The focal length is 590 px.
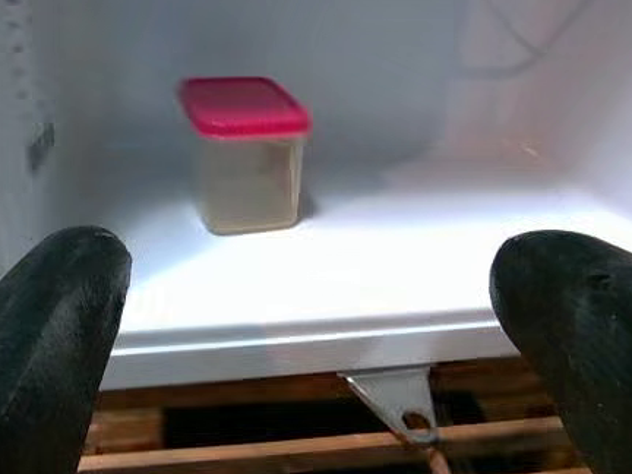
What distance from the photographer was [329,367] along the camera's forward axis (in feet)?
0.980

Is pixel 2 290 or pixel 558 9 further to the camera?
pixel 558 9

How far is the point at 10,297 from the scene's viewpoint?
0.229 ft

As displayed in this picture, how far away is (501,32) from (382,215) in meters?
0.182

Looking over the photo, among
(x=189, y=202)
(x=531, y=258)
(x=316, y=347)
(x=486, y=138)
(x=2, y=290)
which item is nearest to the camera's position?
(x=2, y=290)

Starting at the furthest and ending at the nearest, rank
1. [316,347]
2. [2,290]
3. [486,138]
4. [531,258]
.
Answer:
[486,138] → [316,347] → [531,258] → [2,290]

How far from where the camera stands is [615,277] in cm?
7.8

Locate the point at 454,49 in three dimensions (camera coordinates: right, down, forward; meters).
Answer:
(0.103, -0.142, 0.451)

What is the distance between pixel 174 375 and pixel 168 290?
0.043 metres

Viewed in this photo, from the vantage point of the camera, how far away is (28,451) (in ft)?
0.199

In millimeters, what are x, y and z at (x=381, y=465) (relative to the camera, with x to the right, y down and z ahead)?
(29, 106, 284)

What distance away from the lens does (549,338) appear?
0.090 meters

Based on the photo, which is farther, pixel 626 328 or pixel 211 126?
pixel 211 126

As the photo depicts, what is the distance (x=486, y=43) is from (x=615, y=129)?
0.116 m

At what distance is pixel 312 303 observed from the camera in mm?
301

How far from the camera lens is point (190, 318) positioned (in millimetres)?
280

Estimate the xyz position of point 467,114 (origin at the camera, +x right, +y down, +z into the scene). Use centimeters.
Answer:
(11.8, -9.7, 47.5)

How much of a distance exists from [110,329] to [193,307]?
19.9 centimetres

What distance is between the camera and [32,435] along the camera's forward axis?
62mm

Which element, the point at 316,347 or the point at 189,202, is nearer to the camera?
the point at 316,347

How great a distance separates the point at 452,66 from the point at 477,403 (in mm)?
257

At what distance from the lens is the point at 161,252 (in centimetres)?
32.3

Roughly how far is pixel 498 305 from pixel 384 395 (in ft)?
0.662
